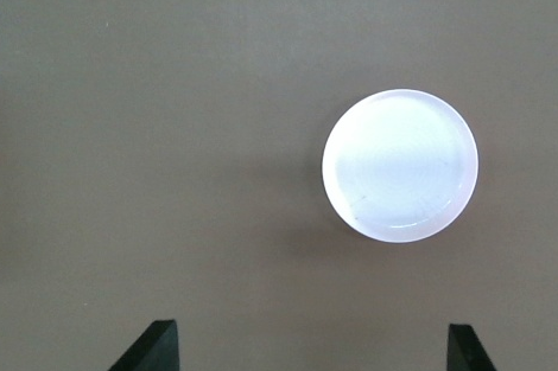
To pick up the white round plate, how wide is it across (centimetres)? Answer: 18
